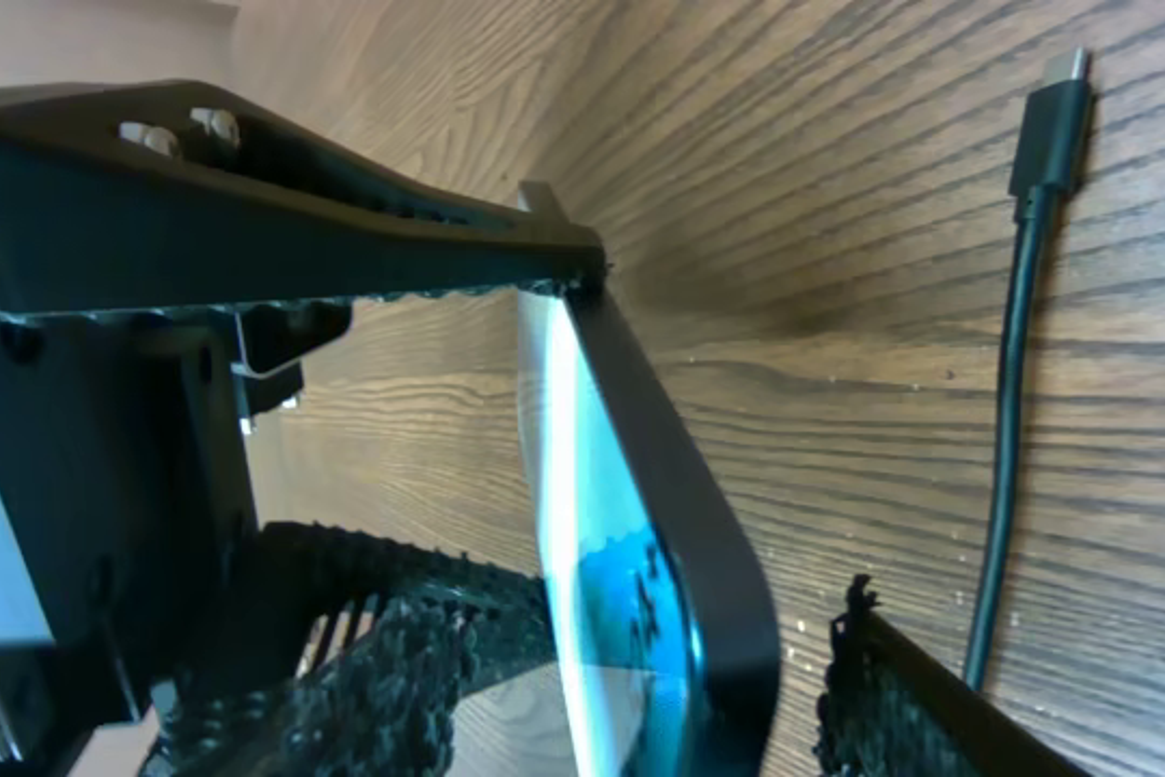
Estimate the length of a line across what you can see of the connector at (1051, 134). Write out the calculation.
Real size: about 1.2 cm
Opposite edges: (1021, 128), (1086, 141)
Size in pixels = sqrt((1086 - 1021)^2 + (141 - 128)^2) = 66 px
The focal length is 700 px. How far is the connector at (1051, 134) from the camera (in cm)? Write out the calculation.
Distance = focal length * real size / size in pixels = 700 * 1.2 / 66 = 12.7 cm
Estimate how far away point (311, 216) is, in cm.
8.8
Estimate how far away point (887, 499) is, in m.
0.18
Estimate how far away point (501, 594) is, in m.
0.15
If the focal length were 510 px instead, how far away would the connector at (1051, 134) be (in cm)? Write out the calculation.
Distance = focal length * real size / size in pixels = 510 * 1.2 / 66 = 9.3 cm
